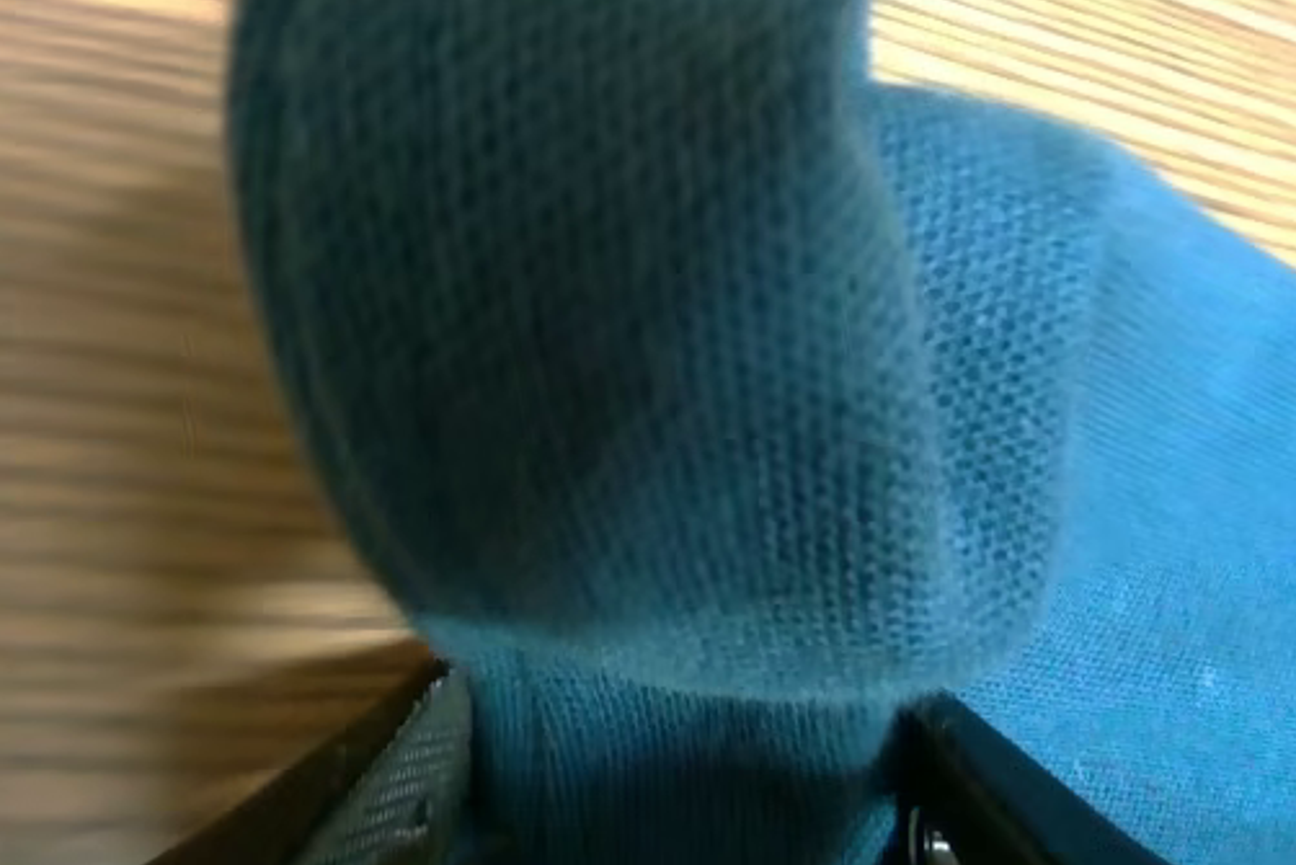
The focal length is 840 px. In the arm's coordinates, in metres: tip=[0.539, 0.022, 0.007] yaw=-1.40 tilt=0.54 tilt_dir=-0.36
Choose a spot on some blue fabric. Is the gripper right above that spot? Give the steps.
Blue fabric: at (822, 411)
Spot straight below the gripper: (670, 706)
Error right in the image: about 0.009 m
Error up in the image: about 0.034 m
Image right, in the arm's axes = (cos(yaw), sin(yaw)) = (cos(-1.40), sin(-1.40)) = (0.170, -0.985)
Image up, in the arm's axes = (-sin(yaw), cos(yaw)) = (0.985, 0.170)
Move = error right * image right + error up * image up = 0.009 * (0.170, -0.985) + 0.034 * (0.985, 0.170) = (0.035, -0.003) m
Target = tip + move = (0.539, 0.022) + (0.035, -0.003) = (0.574, 0.019) m
Distance to move = sqrt(0.035^2 + (-0.003)^2) = 0.035 m
Lined up (within 0.02 m)? 0.035 >= 0.02, so no
